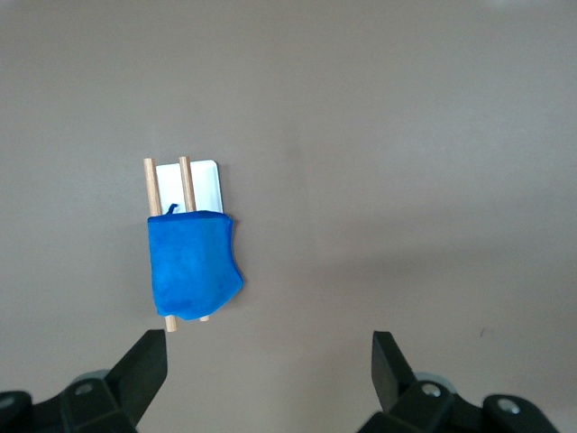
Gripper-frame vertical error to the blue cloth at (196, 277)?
Down: 4.9 cm.
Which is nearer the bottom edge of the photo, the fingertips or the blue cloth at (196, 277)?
The fingertips.
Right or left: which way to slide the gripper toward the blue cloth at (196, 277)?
left
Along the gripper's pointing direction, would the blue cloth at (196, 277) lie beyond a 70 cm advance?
No.
